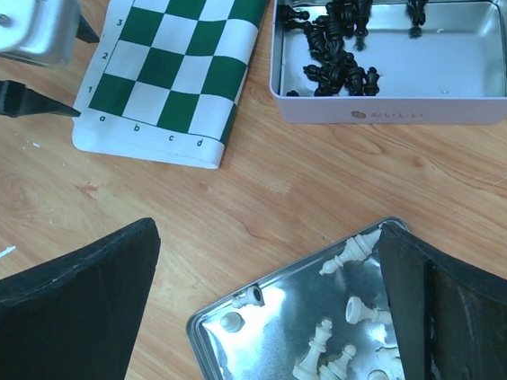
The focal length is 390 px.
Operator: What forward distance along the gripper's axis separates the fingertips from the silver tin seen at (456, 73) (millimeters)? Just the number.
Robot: 204
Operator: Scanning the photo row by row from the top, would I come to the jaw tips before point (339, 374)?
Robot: Yes.
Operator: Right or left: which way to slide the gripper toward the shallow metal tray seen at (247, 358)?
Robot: left
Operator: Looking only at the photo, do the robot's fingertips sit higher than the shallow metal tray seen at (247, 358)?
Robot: Yes.
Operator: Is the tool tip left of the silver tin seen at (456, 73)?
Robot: Yes.
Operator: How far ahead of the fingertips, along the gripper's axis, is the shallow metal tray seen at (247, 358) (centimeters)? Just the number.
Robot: 0.5
